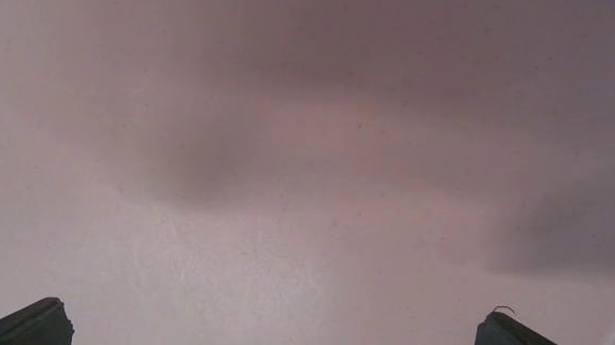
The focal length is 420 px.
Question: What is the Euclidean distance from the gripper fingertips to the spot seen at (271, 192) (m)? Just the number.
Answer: 0.036

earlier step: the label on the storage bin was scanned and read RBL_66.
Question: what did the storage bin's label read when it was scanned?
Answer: it read RBL_66

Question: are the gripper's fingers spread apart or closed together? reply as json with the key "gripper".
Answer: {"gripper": "spread apart"}

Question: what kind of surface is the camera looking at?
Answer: a plain, pale pinkish surface with small specks

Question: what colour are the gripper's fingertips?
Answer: they're black or very dark grey.

